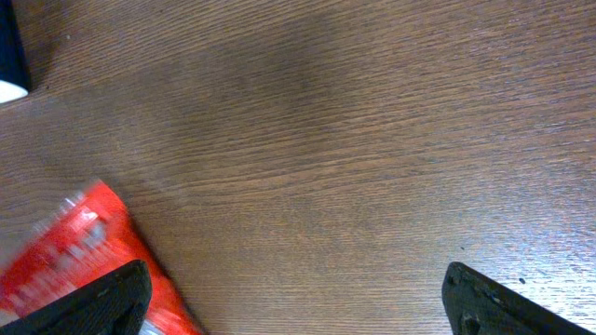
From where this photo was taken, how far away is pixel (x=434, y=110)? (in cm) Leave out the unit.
16.6
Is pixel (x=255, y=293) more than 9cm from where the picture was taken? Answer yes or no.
Yes.
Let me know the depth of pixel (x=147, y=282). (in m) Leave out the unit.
0.095
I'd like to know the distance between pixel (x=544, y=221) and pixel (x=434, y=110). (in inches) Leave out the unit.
3.2
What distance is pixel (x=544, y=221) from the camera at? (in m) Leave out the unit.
0.157
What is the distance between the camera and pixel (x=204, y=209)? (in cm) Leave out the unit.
21.5
